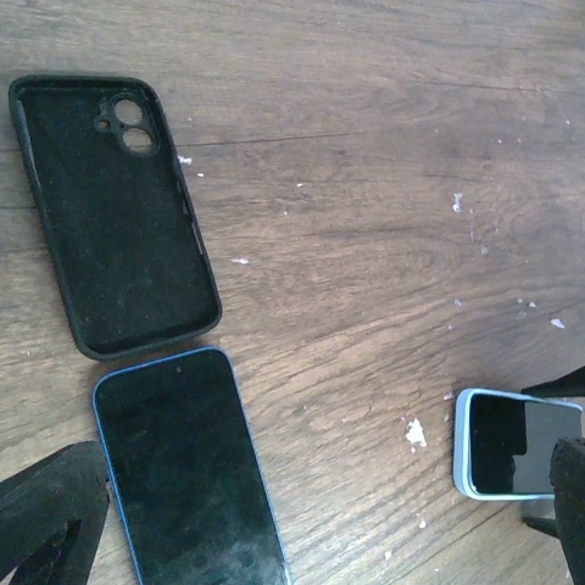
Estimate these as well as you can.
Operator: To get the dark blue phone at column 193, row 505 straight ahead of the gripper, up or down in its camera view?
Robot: Down
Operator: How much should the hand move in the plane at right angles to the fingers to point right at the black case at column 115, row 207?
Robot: Left: 0.113 meters, then up: 0.008 meters
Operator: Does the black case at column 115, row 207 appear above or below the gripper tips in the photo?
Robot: Above
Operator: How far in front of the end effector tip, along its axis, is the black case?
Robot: Roughly 0.180 meters
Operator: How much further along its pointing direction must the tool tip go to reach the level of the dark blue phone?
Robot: Roughly 0.100 meters
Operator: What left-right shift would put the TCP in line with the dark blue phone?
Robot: Left: 0.066 meters
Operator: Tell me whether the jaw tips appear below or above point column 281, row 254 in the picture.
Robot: Below
